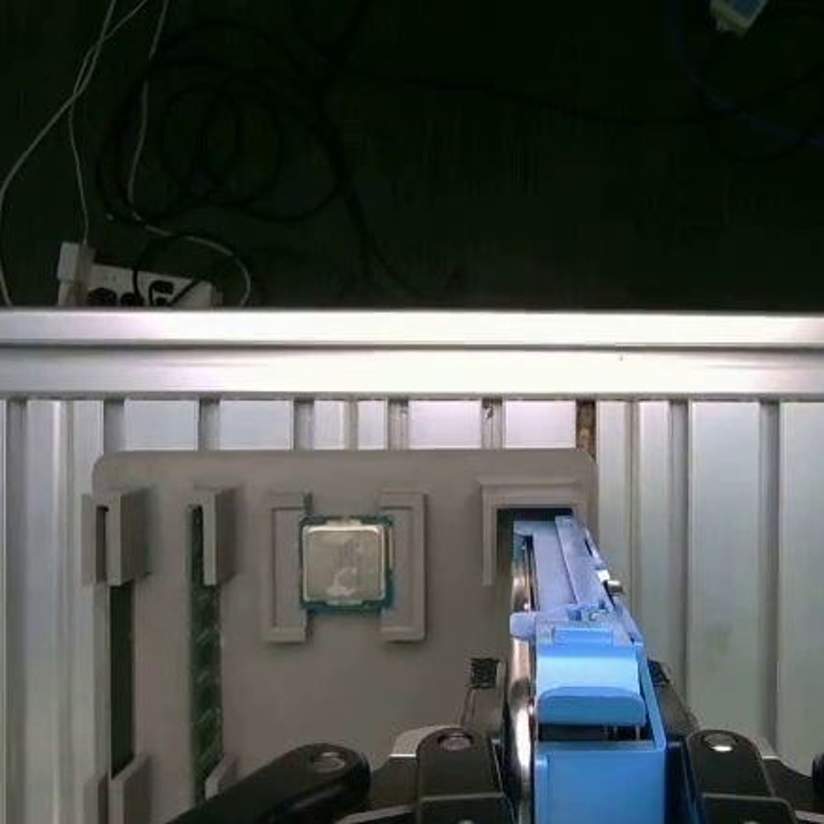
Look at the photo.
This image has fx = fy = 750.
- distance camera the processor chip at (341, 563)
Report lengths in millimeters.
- 294 mm
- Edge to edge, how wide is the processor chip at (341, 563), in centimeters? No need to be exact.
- 4 cm
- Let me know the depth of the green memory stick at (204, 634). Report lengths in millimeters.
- 290 mm
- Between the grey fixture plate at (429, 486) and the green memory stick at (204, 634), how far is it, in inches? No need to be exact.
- 4 in
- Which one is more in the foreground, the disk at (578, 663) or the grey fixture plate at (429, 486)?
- the disk
